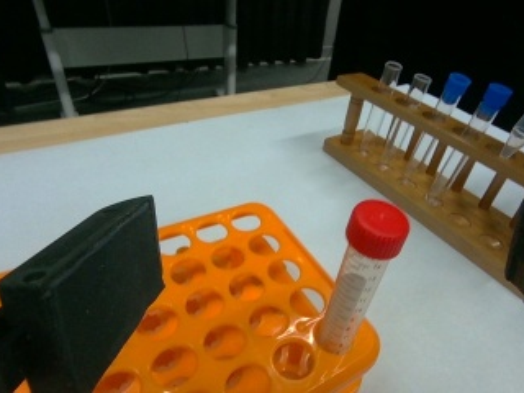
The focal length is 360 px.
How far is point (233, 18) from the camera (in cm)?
163.2
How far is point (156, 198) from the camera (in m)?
0.299
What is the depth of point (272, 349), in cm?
15.7
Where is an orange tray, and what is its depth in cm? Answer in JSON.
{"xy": [221, 339], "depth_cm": 16.4}
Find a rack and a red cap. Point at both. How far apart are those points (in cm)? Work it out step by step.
Rack: pixel (467, 221), depth ≈ 30.9 cm
Red cap: pixel (377, 228), depth ≈ 11.9 cm
Gap across the image ≈ 12.0 cm
Depth gap = 30.9 - 11.9 = 19.0 cm
Distance = sqrt(gap across the image^2 + depth gap^2) = sqrt(12.0^2 + 19.0^2) = 22.5 cm
